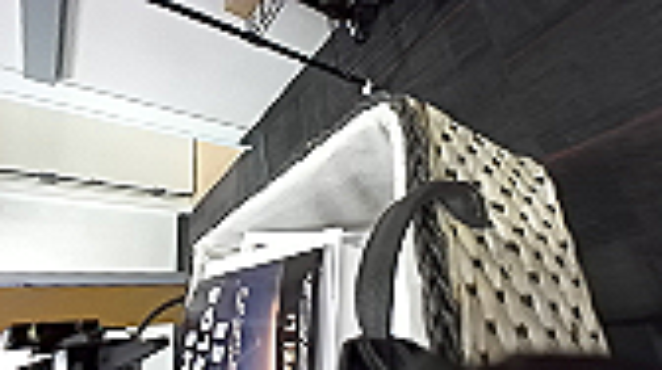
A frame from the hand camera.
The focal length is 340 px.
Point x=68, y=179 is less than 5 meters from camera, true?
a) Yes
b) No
a

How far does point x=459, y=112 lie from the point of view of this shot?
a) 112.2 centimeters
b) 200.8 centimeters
a

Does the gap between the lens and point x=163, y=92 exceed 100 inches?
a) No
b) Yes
a

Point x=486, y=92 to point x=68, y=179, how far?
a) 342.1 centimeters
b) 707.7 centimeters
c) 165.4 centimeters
a

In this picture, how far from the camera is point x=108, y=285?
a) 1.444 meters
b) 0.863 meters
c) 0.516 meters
a

